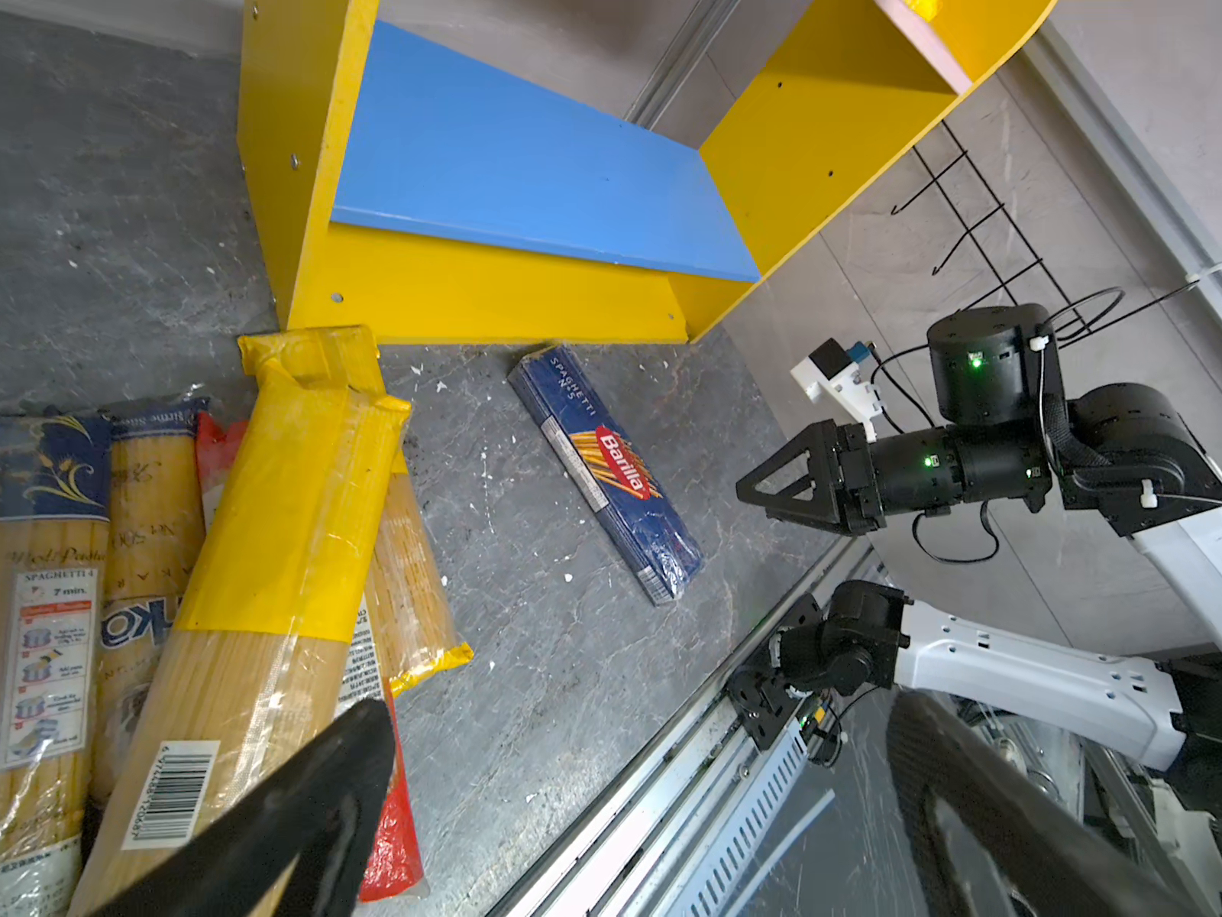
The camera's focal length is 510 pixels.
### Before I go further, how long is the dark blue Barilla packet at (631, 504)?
26.3cm.

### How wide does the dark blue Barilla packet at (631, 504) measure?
6.6cm.

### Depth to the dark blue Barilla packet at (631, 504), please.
50.0cm.

